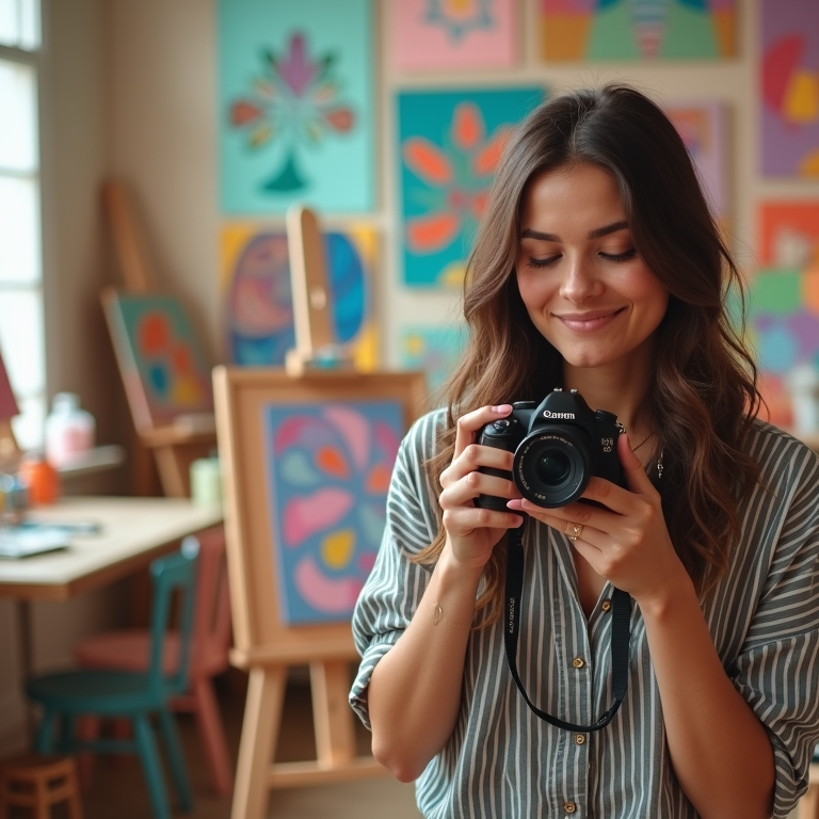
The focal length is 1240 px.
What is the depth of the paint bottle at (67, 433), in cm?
381.2
